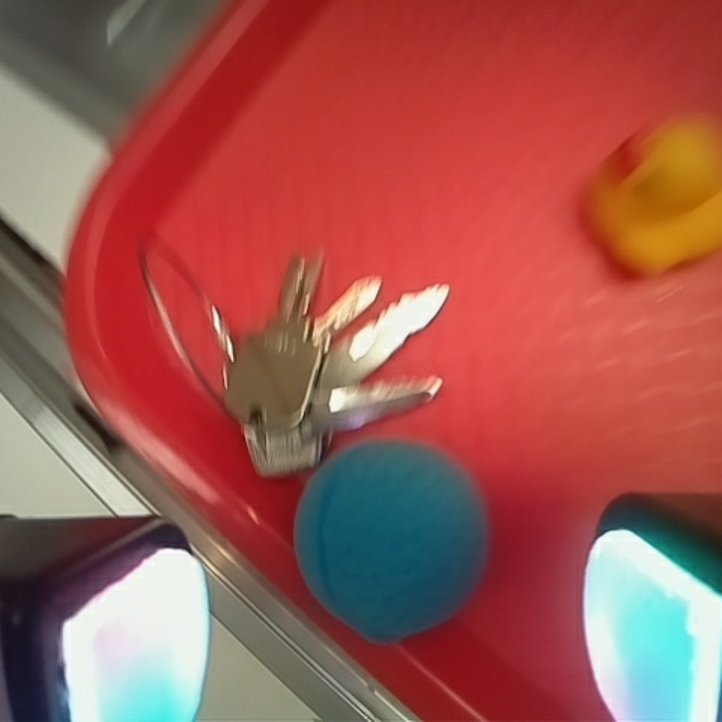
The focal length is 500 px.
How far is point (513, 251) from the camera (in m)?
0.129
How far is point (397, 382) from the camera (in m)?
0.128
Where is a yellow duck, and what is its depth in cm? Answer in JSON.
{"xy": [670, 194], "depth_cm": 10.3}
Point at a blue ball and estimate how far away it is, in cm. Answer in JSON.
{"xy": [391, 539], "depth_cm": 9.4}
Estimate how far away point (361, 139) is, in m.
0.141
